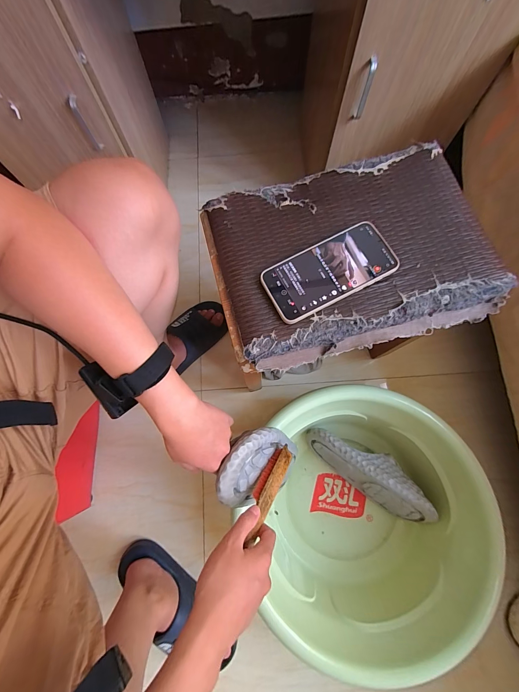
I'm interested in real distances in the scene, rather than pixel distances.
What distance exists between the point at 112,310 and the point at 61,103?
564mm

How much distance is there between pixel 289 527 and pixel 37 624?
1.579 feet

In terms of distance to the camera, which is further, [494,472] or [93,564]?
[494,472]

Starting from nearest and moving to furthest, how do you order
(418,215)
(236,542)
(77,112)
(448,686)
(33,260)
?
(33,260), (236,542), (418,215), (77,112), (448,686)

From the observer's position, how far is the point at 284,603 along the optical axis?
0.50 m

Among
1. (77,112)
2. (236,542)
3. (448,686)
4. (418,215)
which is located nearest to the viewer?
(236,542)

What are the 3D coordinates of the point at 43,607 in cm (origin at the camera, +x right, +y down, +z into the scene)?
(-24.9, 30.1, 30.8)

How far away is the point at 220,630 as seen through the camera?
26.5 cm

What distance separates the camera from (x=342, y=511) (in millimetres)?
661

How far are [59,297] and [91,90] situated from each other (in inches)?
21.76

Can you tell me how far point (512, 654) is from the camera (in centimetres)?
59.7

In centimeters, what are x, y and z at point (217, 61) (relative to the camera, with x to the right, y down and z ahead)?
(-15.4, -101.3, 98.7)

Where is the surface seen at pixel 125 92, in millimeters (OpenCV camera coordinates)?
(-327, -617, 666)

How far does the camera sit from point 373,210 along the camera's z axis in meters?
0.39

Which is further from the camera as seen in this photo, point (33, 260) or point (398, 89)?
point (398, 89)

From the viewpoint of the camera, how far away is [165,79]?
1010mm

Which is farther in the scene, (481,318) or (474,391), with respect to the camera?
(474,391)

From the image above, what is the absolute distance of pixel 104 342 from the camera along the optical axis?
0.26 metres

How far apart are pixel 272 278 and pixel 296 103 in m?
1.13

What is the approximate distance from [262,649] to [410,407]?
0.62 metres

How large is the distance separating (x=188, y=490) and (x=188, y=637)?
0.46 m

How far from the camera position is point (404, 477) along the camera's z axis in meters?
0.59

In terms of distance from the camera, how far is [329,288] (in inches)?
13.79
